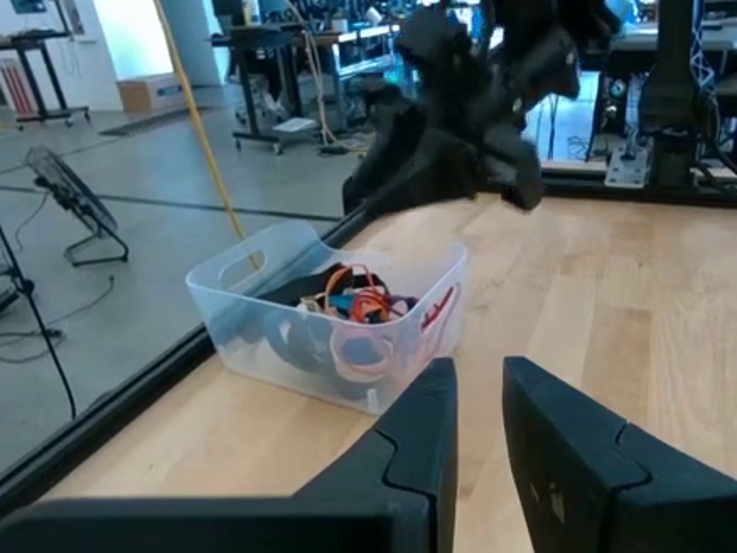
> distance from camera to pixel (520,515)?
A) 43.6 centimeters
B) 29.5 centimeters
B)
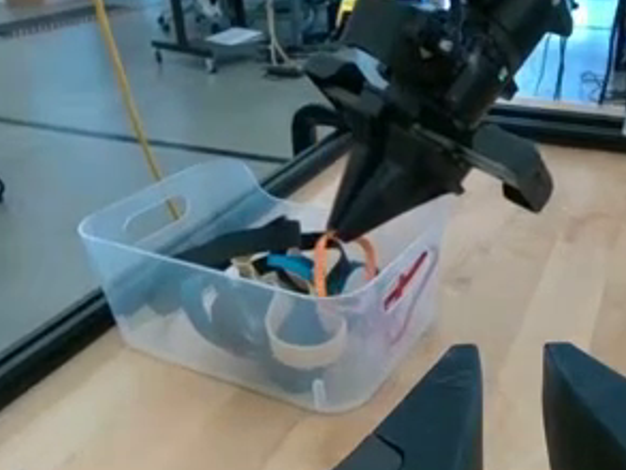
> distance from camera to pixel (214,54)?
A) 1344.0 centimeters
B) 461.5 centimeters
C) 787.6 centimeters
B)
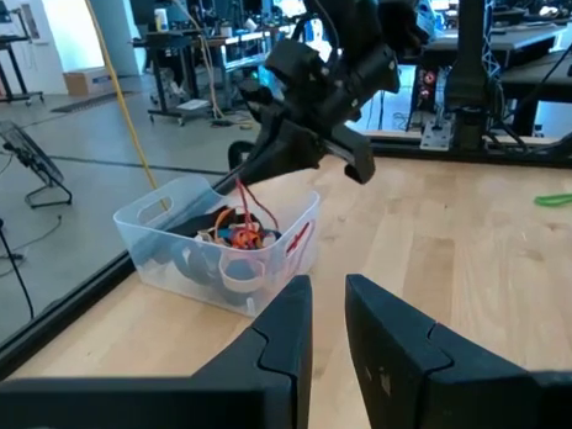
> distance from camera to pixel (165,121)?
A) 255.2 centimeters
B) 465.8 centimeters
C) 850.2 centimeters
B)
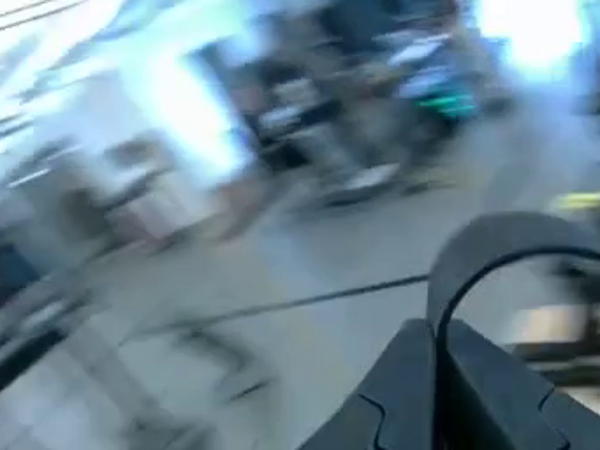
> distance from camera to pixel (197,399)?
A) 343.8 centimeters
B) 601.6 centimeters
A)
